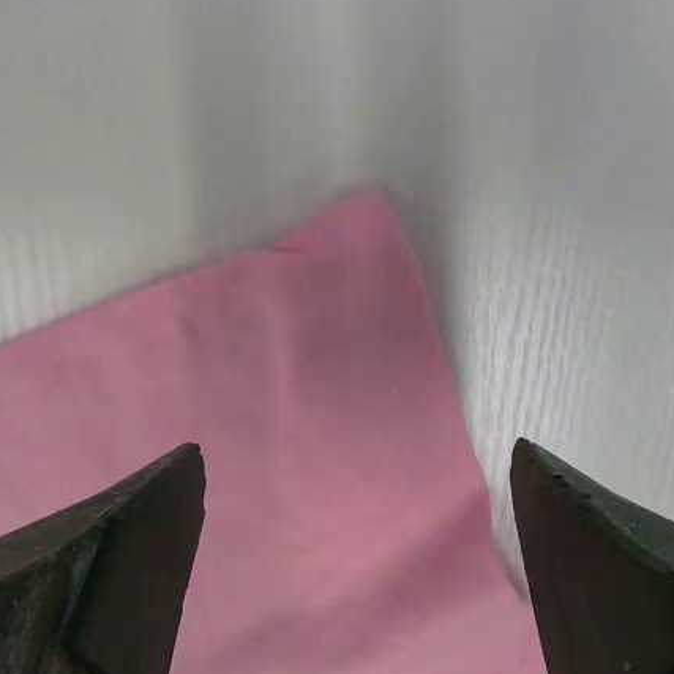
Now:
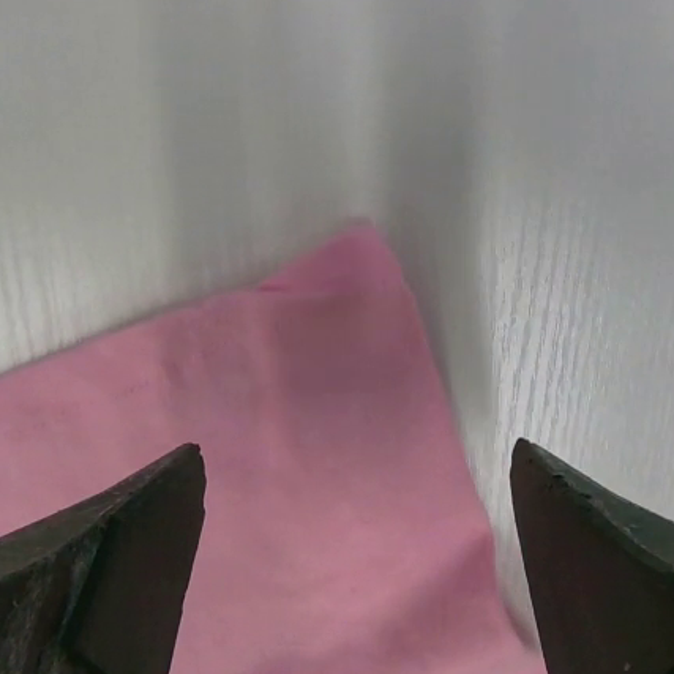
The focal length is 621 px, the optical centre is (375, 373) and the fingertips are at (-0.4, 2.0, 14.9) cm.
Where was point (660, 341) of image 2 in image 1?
[645, 308]
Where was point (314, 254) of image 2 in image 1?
[325, 218]
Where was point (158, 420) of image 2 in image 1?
[175, 376]
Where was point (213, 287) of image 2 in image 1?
[230, 249]
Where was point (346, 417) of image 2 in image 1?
[352, 375]
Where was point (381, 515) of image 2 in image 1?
[383, 471]
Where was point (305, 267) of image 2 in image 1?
[316, 230]
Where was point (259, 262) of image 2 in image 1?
[274, 226]
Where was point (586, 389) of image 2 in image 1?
[576, 351]
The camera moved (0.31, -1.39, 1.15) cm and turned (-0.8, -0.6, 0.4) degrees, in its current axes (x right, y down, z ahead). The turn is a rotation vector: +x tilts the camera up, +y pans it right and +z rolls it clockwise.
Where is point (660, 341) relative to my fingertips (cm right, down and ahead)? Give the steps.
Match in image 1: (645, 308)
Lens distortion: small
With the camera's turn undone = (645, 308) rotated by (0.8, 0.6, -0.4) degrees = (653, 297)
Shift in y = 297 - 341 = -44 px
Pixels from centre = 297 - 373 = -76 px
Depth = (focal length × move down - pixels from centre × move ahead) / shift = (621 × (-1.39) - (-76) × 1.15) / (-44) = (-863.19 - (-87.4)) / (-44) = -775.79 / (-44) = 17.6 cm
Right of the camera = (x - centre x) × depth / focal length = (660 - 375) × 17.6 / 621 = 8.1 cm
Down from the camera = (y - centre y) × depth / focal length = (341 - 373) × 17.6 / 621 = -0.9 cm
From the fingertips = (right, down, depth) - fingertips = (8.1, -0.9, 17.6) - (-0.4, 2.0, 14.9) = (8.5, -2.9, 2.7) cm
Between the fingers? no
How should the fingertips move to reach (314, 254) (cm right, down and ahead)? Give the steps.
Match in image 1: (325, 218)
Lens distortion: small
With the camera's turn undone = (325, 218) rotated by (0.8, 0.6, -0.4) degrees = (330, 209)
Shift in y = 209 - 254 = -45 px
Pixels from centre = 209 - 373 = -164 px
Depth = (focal length × move down - pixels from centre × move ahead) / shift = (621 × (-1.39) - (-164) × 1.15) / (-45) = (-863.19 - (-188.6)) / (-45) = -674.59 / (-45) = 15.0 cm
Right of the camera = (x - centre x) × depth / focal length = (314 - 375) × 15.0 / 621 = -1.5 cm
Down from the camera = (y - centre y) × depth / focal length = (254 - 373) × 15.0 / 621 = -2.9 cm
From the fingertips = (right, down, depth) - fingertips = (-1.5, -2.9, 15.0) - (-0.4, 2.0, 14.9) = (-1.1, -4.9, 0.1) cm
Between the fingers? no
